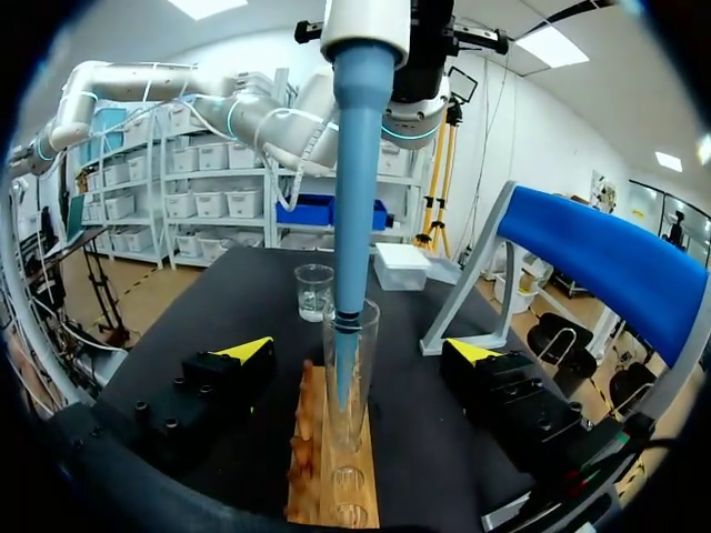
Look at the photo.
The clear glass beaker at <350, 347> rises 8.2 inches from the tabletop.
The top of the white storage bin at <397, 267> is 2.5 inches above the tabletop.
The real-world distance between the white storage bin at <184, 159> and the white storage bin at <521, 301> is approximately 129.0 inches.
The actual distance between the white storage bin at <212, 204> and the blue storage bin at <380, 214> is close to 55.8 inches.
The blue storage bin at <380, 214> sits 67.8 inches from the camera.
